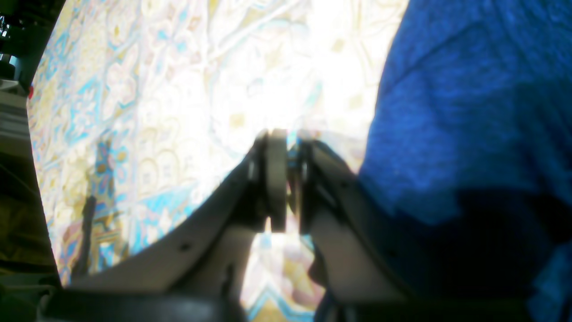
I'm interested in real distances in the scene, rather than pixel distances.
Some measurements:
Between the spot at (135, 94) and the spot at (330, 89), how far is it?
196 millimeters
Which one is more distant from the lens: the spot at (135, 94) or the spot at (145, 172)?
the spot at (135, 94)
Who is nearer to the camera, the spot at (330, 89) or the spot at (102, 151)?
the spot at (330, 89)
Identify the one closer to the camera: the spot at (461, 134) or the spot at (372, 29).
the spot at (461, 134)
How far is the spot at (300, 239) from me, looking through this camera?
114 millimeters
